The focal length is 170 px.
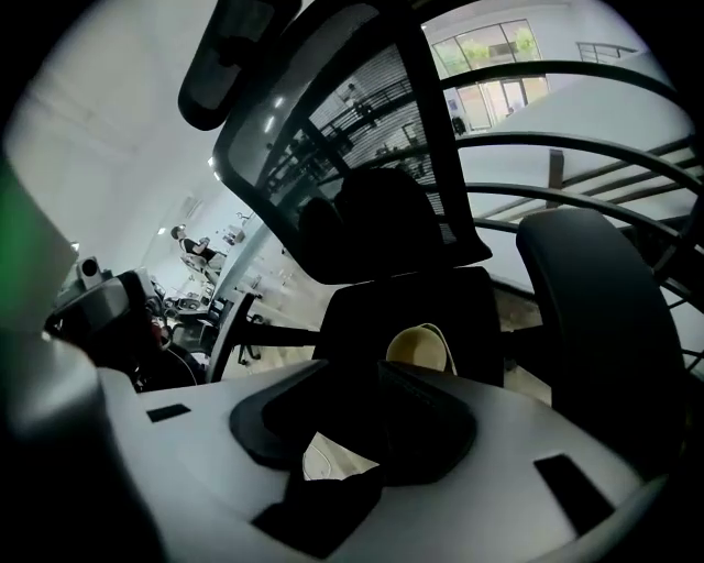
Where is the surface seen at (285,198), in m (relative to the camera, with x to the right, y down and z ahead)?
(-0.152, -0.189, 0.344)

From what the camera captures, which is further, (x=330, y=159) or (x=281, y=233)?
(x=281, y=233)

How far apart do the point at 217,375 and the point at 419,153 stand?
1.856 feet

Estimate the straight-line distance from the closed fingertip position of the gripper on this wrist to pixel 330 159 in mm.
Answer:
311

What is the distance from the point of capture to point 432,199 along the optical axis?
0.246m

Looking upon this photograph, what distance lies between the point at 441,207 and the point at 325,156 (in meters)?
0.225

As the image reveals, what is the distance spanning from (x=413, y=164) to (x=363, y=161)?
0.081 meters

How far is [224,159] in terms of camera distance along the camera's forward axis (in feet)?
0.980

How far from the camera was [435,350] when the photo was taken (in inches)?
11.74

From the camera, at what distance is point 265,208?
380mm

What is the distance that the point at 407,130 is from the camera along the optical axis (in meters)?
0.185

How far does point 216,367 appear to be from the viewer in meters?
0.277

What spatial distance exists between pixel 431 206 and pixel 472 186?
44.0 centimetres

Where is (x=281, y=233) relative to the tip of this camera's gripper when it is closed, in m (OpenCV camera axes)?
(-0.186, -0.181, 0.317)

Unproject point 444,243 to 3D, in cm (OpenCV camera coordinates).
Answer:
(18.4, -7.3, 29.8)

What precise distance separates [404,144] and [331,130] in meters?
0.123

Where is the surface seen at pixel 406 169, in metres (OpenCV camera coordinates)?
(0.087, -0.177, 0.229)

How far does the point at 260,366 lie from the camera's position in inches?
58.12

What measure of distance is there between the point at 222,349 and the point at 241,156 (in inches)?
17.36

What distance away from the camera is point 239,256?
72.2 cm

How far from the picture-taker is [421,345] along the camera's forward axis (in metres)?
0.318
